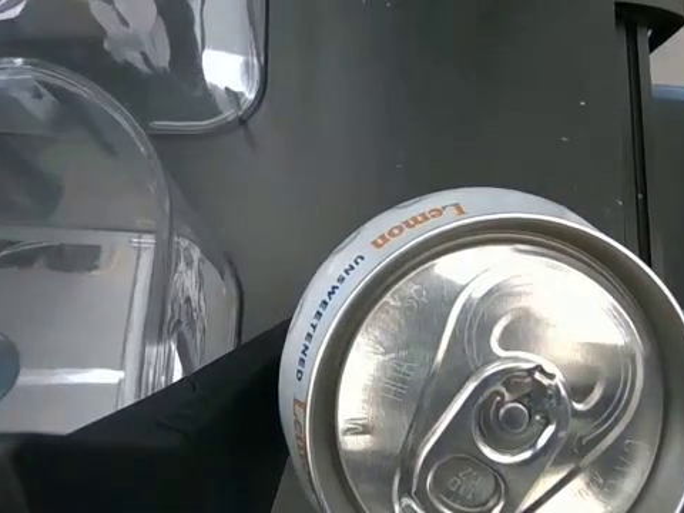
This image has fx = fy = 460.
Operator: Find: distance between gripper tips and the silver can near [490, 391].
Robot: approximately 4.4 cm
